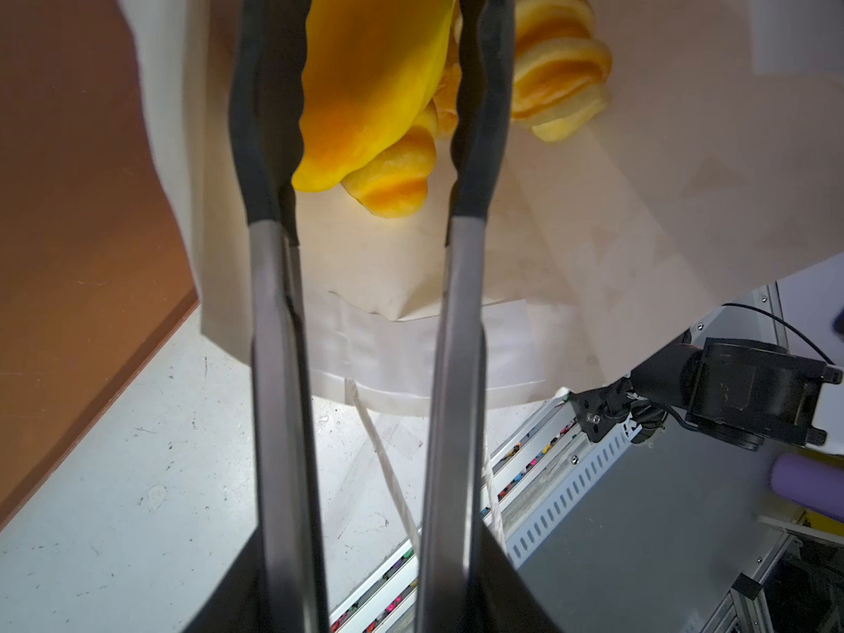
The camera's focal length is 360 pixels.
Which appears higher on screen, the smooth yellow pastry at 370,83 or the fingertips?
In the image, the smooth yellow pastry at 370,83 appears higher than the fingertips.
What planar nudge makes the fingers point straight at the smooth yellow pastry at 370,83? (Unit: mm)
The in-plane displacement between the gripper axis and the smooth yellow pastry at 370,83 amounts to 1 mm right and 101 mm up.
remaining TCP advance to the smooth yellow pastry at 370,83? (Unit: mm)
The approach depth from the fingertips to the smooth yellow pastry at 370,83 is about 109 mm.
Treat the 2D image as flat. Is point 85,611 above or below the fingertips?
In the 2D image, point 85,611 is below the fingertips.
